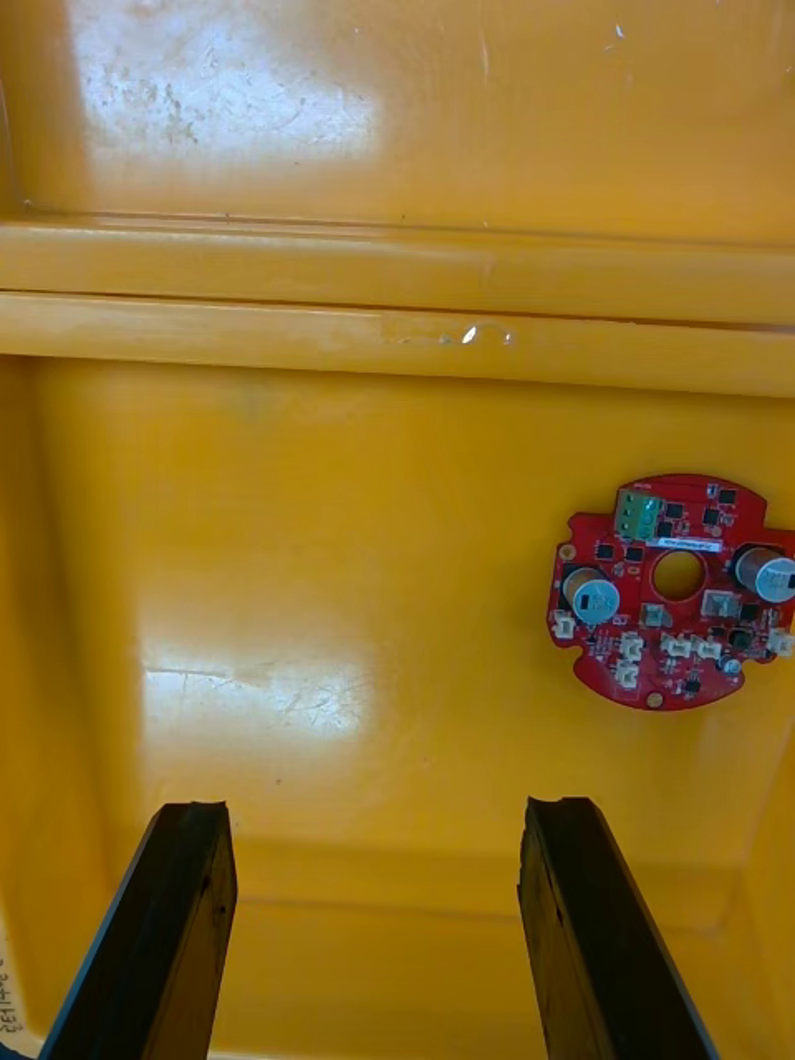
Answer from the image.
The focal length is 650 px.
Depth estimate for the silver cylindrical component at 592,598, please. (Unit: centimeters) 23 centimeters.
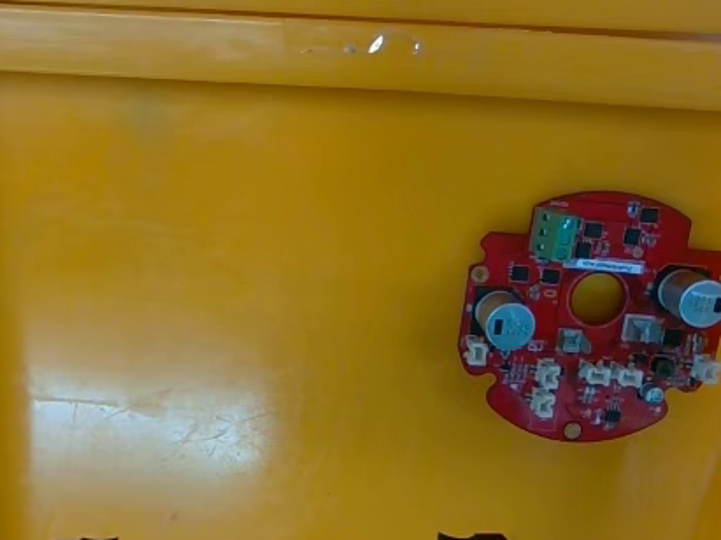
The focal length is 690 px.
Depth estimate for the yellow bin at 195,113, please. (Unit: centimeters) 23 centimeters.
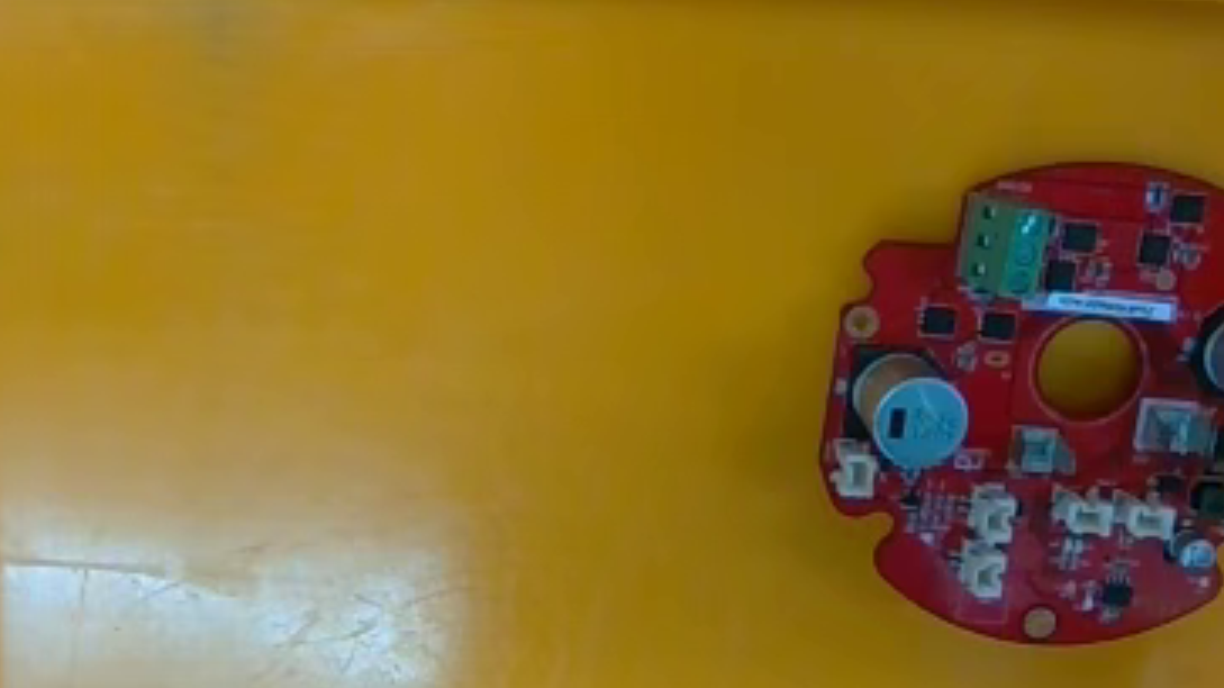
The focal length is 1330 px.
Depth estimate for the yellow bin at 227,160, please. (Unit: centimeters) 24 centimeters.
